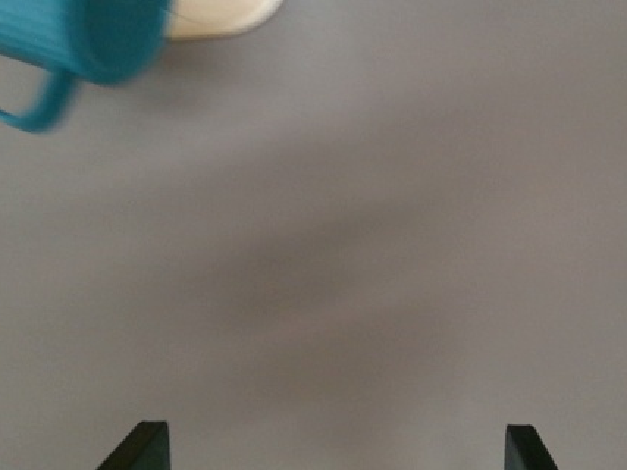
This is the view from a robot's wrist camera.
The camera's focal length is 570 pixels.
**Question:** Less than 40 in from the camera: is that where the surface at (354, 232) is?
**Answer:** Yes

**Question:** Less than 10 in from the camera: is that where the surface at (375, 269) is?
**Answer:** No

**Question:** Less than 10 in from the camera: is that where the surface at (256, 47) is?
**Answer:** No

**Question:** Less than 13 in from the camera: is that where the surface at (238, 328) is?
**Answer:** No

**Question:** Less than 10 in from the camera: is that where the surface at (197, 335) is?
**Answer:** No

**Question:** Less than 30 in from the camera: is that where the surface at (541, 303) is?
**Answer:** Yes

